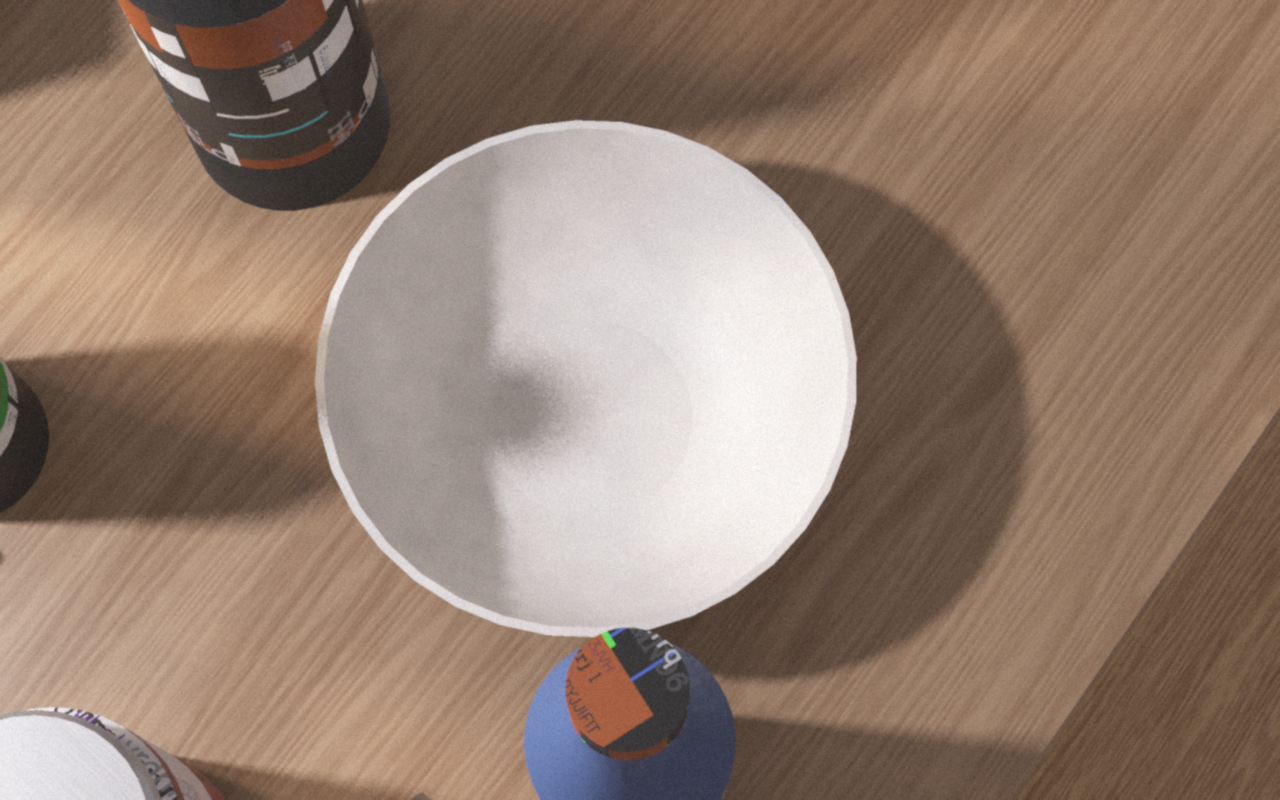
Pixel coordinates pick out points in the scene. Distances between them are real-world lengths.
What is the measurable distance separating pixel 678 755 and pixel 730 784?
0.588ft

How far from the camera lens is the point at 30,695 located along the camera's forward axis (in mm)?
729

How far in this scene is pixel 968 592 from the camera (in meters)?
0.740

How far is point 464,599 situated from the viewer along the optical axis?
2.226 feet

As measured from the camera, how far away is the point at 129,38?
2.634 ft

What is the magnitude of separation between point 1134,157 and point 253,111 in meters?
0.330

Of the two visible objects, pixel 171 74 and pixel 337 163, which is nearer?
pixel 171 74

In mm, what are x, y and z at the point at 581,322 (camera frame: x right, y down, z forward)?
(-22, -29, 765)

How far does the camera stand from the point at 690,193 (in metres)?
0.740

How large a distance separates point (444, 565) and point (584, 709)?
0.711 feet

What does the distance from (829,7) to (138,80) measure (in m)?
0.268

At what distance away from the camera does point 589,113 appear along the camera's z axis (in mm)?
794

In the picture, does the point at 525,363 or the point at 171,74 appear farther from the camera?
the point at 525,363

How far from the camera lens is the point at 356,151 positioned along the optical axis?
76.3 cm

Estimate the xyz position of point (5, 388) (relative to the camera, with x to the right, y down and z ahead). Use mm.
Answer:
(-215, -4, 705)

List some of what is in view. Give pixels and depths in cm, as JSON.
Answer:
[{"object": "bowl", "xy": [585, 378], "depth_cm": 75.9}]

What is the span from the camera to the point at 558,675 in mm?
581
